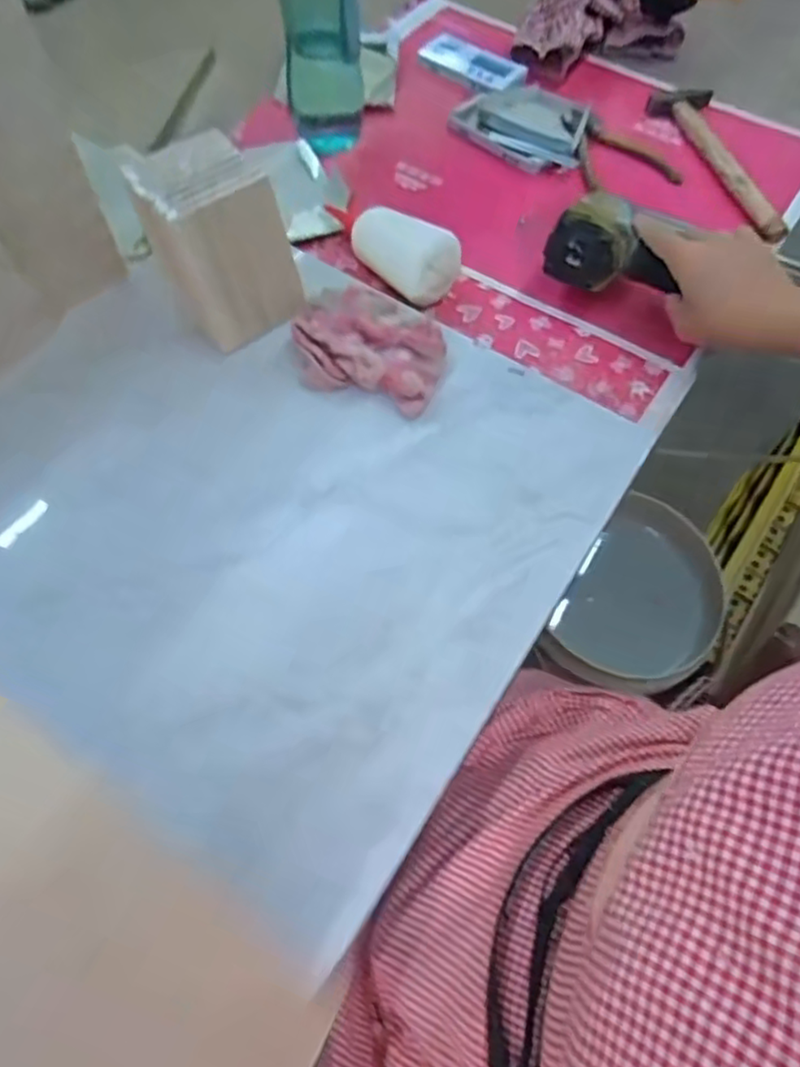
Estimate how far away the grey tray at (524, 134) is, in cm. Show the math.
Endpoints: (453, 109), (578, 166)
Physical span ≈ 15.1 cm
Span in pixels = √((578 − 453)² + (166 − 109)²) = 137 px
Focal length ≈ 650 px
Depth = focal length × physical span ÷ span in pixels = 650 × 15.1 ÷ 137 = 71.6 cm
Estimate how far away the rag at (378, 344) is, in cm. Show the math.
Endpoints: (292, 322), (445, 371)
Physical span ≈ 13.1 cm
Span in pixels = √((445 − 292)² + (371 − 322)²) = 161 px
Depth = focal length × physical span ÷ span in pixels = 650 × 13.1 ÷ 161 = 52.9 cm
